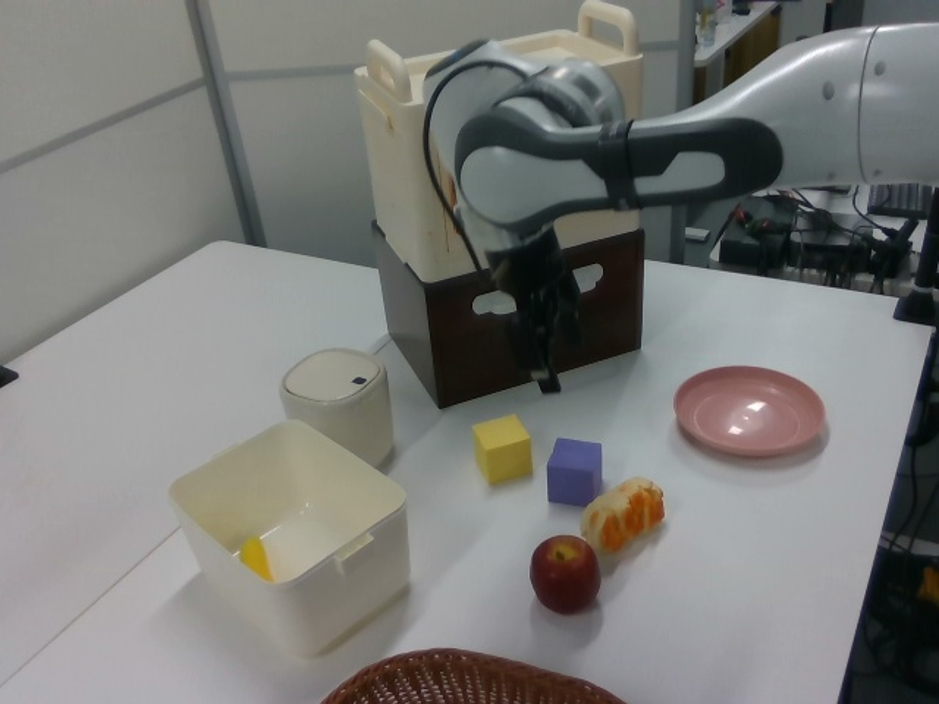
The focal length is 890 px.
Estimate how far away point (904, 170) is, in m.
0.615
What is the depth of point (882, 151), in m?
0.608
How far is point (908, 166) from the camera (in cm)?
61.0
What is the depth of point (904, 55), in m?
0.591
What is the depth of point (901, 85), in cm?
58.7
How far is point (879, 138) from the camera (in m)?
0.603
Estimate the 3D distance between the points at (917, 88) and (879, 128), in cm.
3.2
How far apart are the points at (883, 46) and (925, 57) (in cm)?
2.9
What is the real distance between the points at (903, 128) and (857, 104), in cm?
3.3
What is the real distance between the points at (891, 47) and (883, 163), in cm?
7.6
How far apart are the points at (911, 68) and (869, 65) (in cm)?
2.7
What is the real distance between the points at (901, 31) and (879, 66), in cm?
3.5
